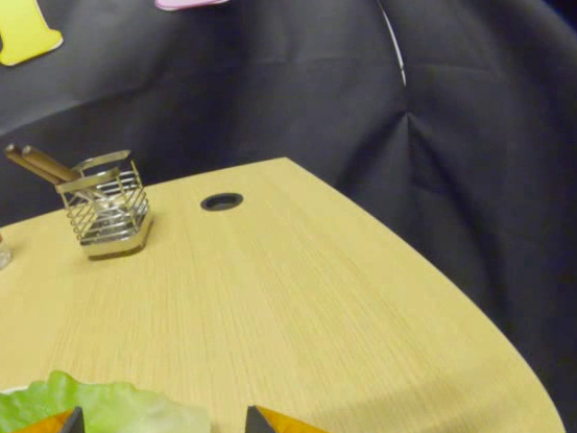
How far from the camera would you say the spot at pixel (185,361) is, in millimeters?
192 mm
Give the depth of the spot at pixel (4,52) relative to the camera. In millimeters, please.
452 mm
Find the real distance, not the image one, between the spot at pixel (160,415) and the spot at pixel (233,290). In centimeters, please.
15.0 cm
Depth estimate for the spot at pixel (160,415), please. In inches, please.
4.9 in
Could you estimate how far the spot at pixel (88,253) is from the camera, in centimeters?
32.9 cm
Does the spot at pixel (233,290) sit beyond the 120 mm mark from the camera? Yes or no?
Yes
